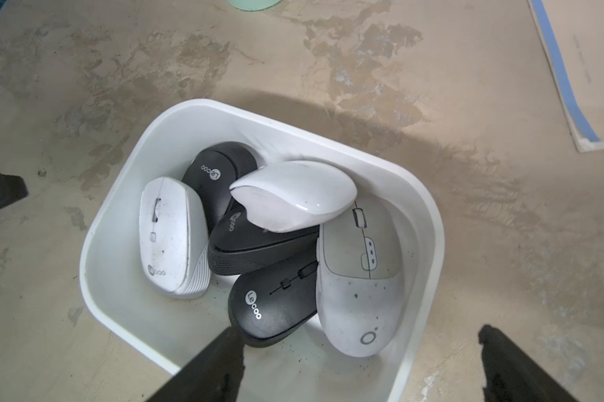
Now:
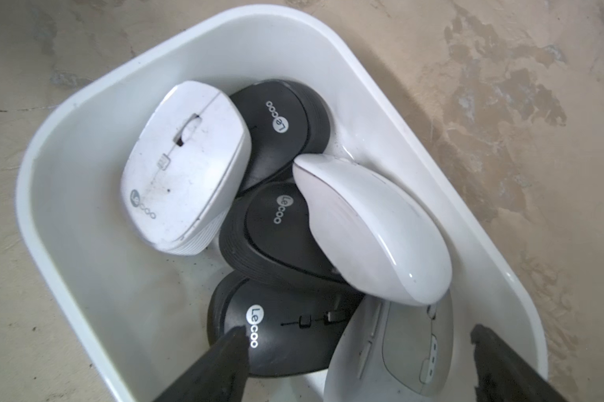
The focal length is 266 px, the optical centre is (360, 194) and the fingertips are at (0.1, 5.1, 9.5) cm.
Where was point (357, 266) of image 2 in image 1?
[276, 219]
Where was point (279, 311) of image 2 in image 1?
[267, 287]
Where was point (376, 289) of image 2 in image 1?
[293, 224]
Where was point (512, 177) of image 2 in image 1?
[401, 101]
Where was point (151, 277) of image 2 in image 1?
[190, 319]
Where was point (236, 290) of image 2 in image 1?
[235, 291]
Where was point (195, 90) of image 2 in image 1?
[151, 185]
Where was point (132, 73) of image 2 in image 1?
[113, 198]
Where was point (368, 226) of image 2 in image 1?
[271, 192]
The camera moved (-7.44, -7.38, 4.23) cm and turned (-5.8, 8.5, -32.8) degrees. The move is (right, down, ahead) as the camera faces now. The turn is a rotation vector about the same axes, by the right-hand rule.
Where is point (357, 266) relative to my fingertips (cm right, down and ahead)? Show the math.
In image 1: (276, 219)
Lens distortion: small
Corrected for the turn = (276, 219) rotated by (5.8, -8.5, 32.8) degrees = (239, 130)
Shift in y = 130 - 266 = -136 px
Pixels from centre = 130 - 194 = -64 px
Depth = (focal length * move down - pixels from centre * move ahead) / shift = (266 * (-7.38) - (-64) * 4.23) / (-136) = (-1963.08 - (-270.72)) / (-136) = -1692.36 / (-136) = 12.4 cm
Right of the camera ≈ -0.1 cm
Down from the camera ≈ 3.1 cm
Offset = (right, down, depth) - fingertips = (-0.1, 3.1, 12.4) - (0.1, 5.1, 9.5) = (-0.2, -2.0, 2.9) cm
Between the fingers? no
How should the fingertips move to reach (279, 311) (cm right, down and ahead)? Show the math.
In image 1: (267, 287)
Lens distortion: small
Corrected for the turn = (267, 287) rotated by (5.8, -8.5, 32.8) degrees = (193, 186)
Shift in y = 186 - 311 = -125 px
Pixels from centre = 186 - 194 = -8 px
Depth = (focal length * move down - pixels from centre * move ahead) / shift = (266 * (-7.38) - (-8) * 4.23) / (-125) = (-1963.08 - (-33.84)) / (-125) = -1929.24 / (-125) = 15.4 cm
Right of the camera ≈ -4.7 cm
Down from the camera ≈ 6.4 cm
Offset = (right, down, depth) - fingertips = (-4.7, 6.4, 15.4) - (0.1, 5.1, 9.5) = (-4.8, 1.3, 5.9) cm
Between the fingers? no
